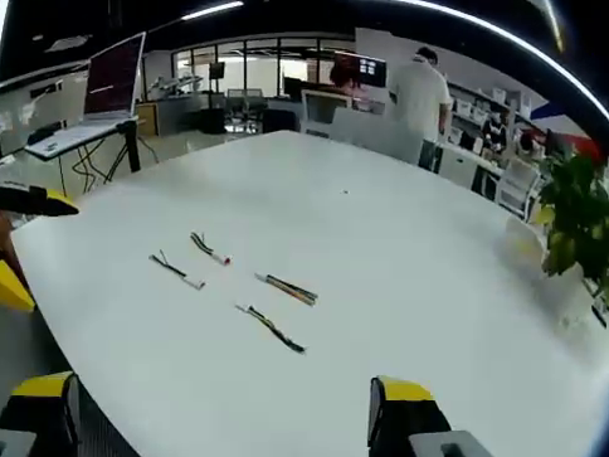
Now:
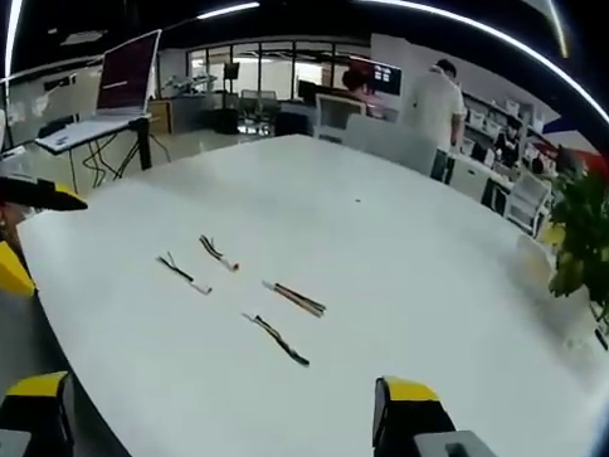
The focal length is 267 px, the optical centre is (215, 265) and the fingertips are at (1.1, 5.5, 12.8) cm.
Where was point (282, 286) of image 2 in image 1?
[273, 277]
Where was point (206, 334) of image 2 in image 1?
[201, 327]
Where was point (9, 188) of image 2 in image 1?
[2, 197]
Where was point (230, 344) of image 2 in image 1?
[225, 335]
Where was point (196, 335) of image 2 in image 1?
[191, 329]
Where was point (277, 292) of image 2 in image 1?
[269, 283]
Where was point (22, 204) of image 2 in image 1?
[14, 211]
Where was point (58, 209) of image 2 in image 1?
[50, 215]
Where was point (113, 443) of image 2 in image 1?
[119, 442]
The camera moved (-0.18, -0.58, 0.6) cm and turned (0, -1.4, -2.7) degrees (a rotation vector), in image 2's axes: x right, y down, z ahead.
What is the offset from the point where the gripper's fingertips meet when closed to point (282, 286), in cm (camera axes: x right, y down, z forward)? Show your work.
In image 1: (273, 277)
Lens distortion: small
Corrected for the turn = (273, 277) rotated by (0, 1.4, 2.7) degrees = (279, 280)
Shift in y = 280 − 286 = -6 px, too small to triangulate
Depth by eye ≈ 31.1 cm
Right of the camera = (x − centre x) × depth / focal length = (282 − 215) × 31.1 / 267 = 7.8 cm
Down from the camera = (y − centre y) × depth / focal length = (286 − 265) × 31.1 / 267 = 2.4 cm
From the fingertips = (right, down, depth) − fingertips = (7.8, 2.4, 31.1) − (1.1, 5.5, 12.8) = (6.7, -3.1, 18.3) cm
Between the fingers? no
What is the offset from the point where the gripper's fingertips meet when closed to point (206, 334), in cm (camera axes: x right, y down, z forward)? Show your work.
In image 1: (201, 327)
Lens distortion: small
Corrected for the turn = (201, 327) rotated by (0, 1.4, 2.7) degrees = (205, 326)
Shift in y = 326 − 334 = -8 px, too small to triangulate
Depth by eye ≈ 26.3 cm
Right of the camera ≈ -0.9 cm
Down from the camera ≈ 7.0 cm
From the fingertips = (right, down, depth) − fingertips = (-0.9, 7.0, 26.3) − (1.1, 5.5, 12.8) = (-2.0, 1.5, 13.5) cm
Between the fingers? no
